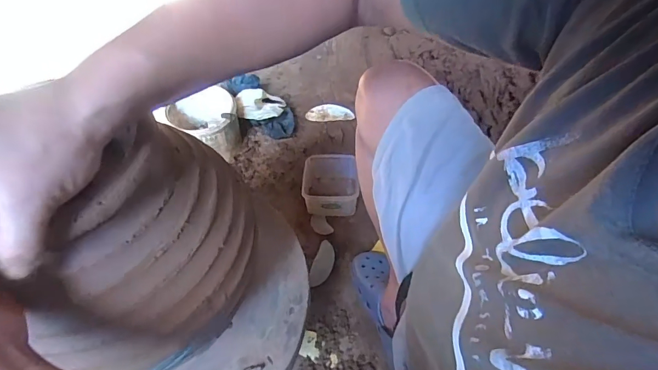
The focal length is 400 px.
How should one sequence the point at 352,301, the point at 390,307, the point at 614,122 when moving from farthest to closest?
1. the point at 352,301
2. the point at 390,307
3. the point at 614,122

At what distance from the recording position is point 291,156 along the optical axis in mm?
1071

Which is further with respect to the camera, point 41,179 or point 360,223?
point 360,223

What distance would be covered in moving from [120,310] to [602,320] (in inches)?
13.10

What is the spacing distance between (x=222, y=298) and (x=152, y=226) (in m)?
0.107

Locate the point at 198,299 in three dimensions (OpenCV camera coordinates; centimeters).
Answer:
(-12.3, 10.7, 37.1)

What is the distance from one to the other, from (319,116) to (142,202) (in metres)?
0.861

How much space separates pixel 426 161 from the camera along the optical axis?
551 millimetres

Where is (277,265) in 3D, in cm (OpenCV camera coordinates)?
(-7.6, 12.1, 59.1)

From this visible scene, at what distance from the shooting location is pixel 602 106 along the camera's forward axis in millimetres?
217

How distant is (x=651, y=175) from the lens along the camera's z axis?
0.577ft

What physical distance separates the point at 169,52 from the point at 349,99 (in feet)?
3.193

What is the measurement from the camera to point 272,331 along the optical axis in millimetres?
541

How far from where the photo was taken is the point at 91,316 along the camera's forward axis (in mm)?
323

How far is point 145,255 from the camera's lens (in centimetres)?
33.2

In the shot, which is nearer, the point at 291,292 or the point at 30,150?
the point at 30,150

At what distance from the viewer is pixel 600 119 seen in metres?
0.218

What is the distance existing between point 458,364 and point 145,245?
26.4 centimetres

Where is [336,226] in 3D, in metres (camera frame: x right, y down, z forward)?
(0.017, 0.098, 0.930)

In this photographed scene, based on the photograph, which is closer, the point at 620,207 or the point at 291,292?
the point at 620,207

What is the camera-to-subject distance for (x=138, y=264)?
32.9cm

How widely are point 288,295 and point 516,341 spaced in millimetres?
387

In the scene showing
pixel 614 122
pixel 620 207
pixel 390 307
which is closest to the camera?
pixel 620 207
